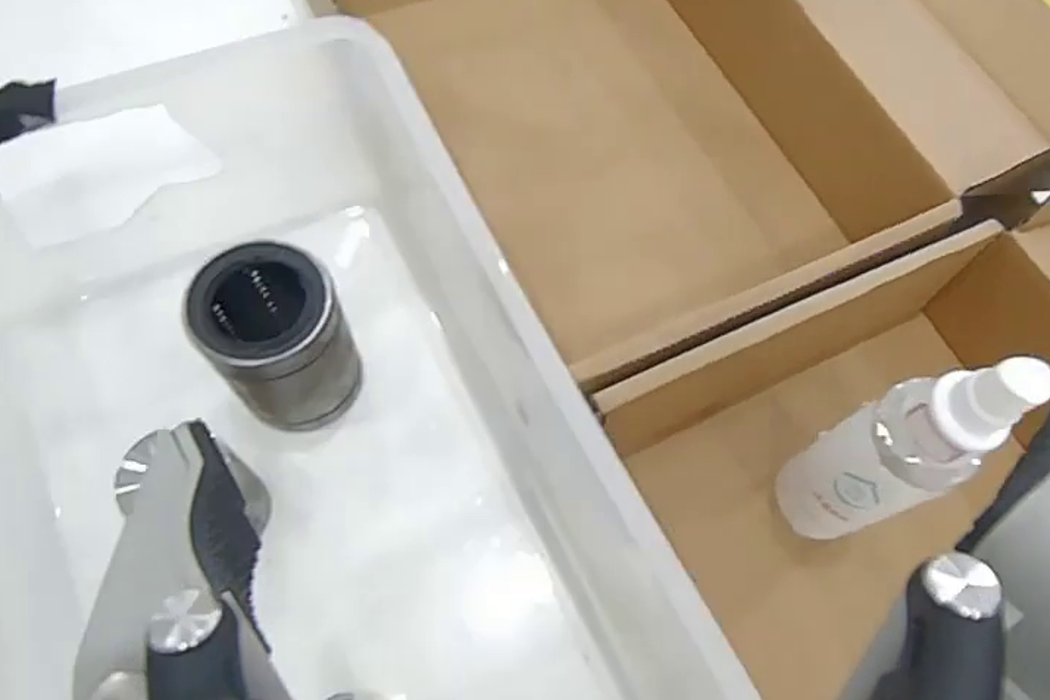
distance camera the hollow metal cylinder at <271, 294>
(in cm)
Roughly 26.3 centimetres from the viewpoint.
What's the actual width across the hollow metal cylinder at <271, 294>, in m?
I'd estimate 0.047 metres.
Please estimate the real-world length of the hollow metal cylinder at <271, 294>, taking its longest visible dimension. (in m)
About 0.075 metres, I think.
